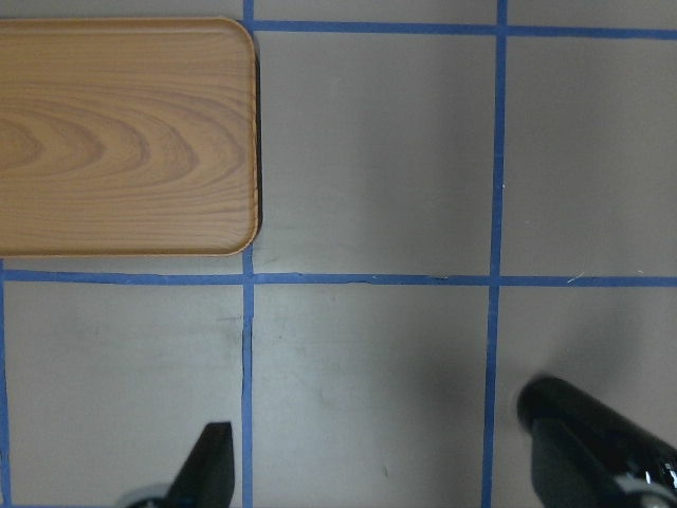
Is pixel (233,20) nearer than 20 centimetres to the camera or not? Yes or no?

No.

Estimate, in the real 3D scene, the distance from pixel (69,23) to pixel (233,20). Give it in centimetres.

15.6 centimetres.

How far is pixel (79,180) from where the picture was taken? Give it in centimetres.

47.0 centimetres.

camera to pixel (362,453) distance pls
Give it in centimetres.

49.2 centimetres.

